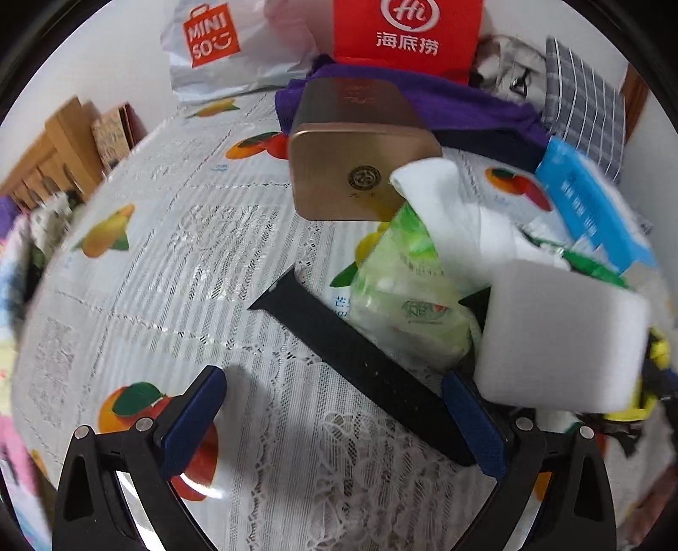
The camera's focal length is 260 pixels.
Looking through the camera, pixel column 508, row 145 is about 19.1 cm away.
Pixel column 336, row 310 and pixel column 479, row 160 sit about 21.8 cm from each other.
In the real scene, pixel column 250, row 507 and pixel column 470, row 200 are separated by 24.1 cm, point to point.
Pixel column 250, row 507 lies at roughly 8.1 cm from the camera.
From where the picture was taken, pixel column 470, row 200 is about 17.7 cm away.
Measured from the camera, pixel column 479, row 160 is 20.7 cm away.
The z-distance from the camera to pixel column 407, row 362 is 11.5 cm.
